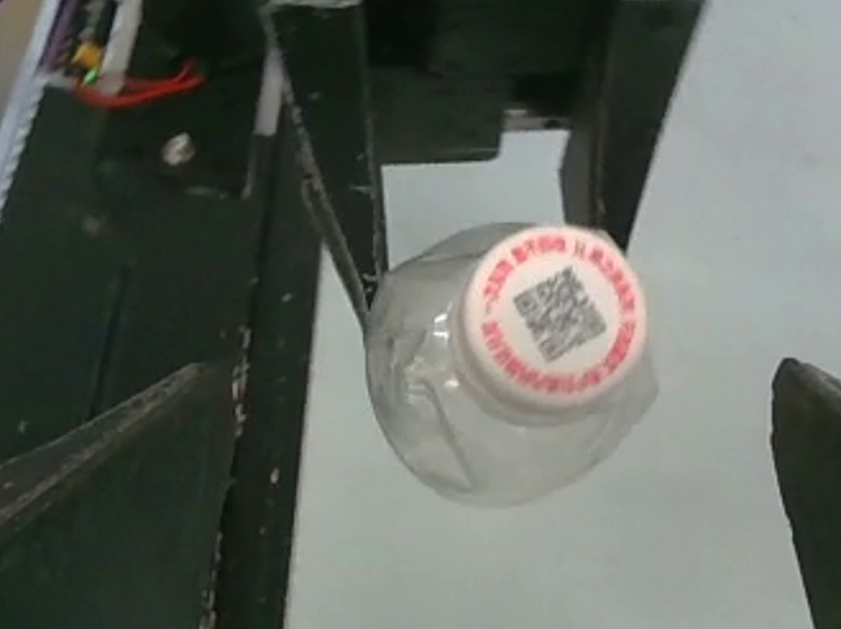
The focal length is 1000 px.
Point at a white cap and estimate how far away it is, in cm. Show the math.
Location: (555, 323)
Edge pixels: (458, 328), (644, 310)
Size in the image = √((644 − 458)² + (328 − 310)²) = 187 px
Physical size ≈ 2.8 cm
Distance = focal length × physical size ÷ size in the image = 1000 × 2.8 ÷ 187 = 15.0 cm
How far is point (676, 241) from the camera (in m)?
0.586
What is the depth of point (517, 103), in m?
0.288
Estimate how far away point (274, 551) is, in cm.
42.5
